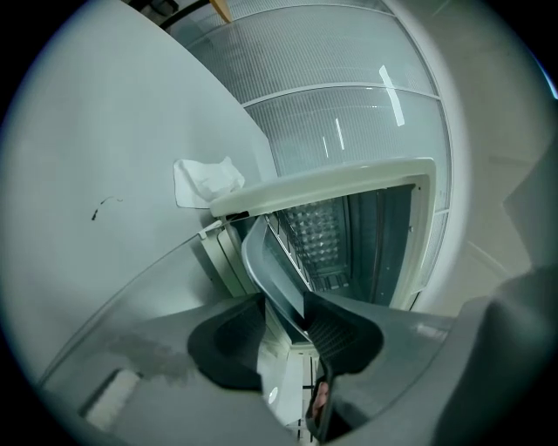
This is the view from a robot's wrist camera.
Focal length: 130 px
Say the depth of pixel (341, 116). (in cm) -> 67.9 centimetres
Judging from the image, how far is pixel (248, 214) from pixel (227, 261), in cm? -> 5.6 centimetres
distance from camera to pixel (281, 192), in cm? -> 11.3 centimetres
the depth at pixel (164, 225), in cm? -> 9.3 centimetres
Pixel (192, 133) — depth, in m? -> 0.134 metres
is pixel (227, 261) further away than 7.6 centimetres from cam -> Yes
